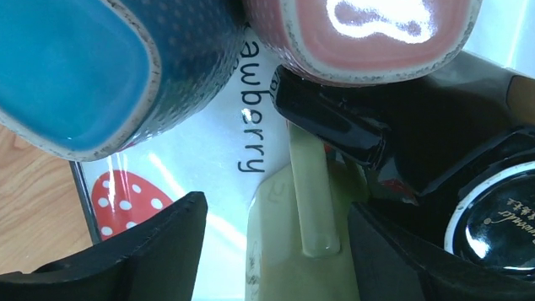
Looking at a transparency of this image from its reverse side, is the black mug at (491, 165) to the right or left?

left

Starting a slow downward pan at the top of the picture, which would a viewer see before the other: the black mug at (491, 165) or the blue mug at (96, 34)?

the blue mug

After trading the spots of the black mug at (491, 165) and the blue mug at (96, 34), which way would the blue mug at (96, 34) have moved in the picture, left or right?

right

